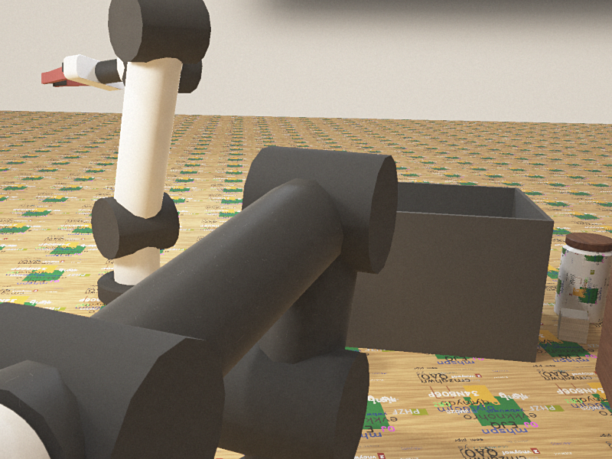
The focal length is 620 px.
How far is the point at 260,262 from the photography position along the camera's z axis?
433mm

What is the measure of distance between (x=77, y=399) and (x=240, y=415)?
0.256 m

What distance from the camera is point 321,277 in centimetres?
54.0

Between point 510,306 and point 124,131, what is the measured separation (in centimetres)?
66.6

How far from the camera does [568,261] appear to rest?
108.1cm

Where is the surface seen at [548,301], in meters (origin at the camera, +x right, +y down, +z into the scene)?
(0.465, 0.138, 1.191)

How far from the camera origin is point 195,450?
13.42 inches

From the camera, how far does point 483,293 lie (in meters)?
0.922

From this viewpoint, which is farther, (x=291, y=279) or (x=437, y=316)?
(x=437, y=316)

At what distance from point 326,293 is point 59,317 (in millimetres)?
253

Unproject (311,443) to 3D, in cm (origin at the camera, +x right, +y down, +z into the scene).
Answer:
(0.5, 17.2, 50.1)

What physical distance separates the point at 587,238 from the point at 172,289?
908 mm

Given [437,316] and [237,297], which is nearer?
[237,297]

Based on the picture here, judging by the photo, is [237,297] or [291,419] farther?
[291,419]

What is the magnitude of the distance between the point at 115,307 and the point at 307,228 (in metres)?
0.175

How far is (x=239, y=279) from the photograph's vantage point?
0.410 metres

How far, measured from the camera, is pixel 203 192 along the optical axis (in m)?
2.107

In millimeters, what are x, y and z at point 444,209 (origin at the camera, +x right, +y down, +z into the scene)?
(257, -38, 1152)

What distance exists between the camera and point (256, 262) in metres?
0.430

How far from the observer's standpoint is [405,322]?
949 millimetres

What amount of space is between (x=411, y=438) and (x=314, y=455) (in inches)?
10.45

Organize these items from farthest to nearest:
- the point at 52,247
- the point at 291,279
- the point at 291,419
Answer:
1. the point at 52,247
2. the point at 291,419
3. the point at 291,279

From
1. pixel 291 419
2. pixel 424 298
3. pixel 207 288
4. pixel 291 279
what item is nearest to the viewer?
pixel 207 288
